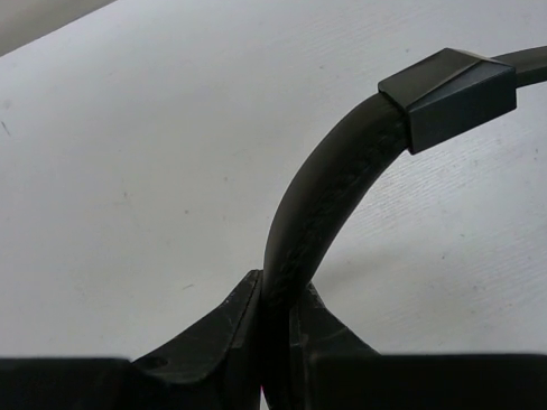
Distance of the headband seen at 323,205 from the lens (inches)? Answer in a sentence. It's 4.1 inches away.
For this image, determine the depth of the surface at 409,303. Report lengths in inches. Tell me briefly. Maybe 13.8 inches.
How far does the surface at 138,215 lie from the point of view of this shot (inches)? Answer in a sentence. The surface at 138,215 sits about 15.5 inches away.
Between the surface at 473,395 and the surface at 155,115, which is further from where the shot was taken? Tell me briefly. The surface at 155,115.
Guess how far the surface at 378,70 is from the lens. Report lengths in inches. Tell me briefly. Roughly 15.0 inches from the viewpoint.
Tell me if the surface at 194,113 is beyond 7 inches from the camera. Yes or no? yes
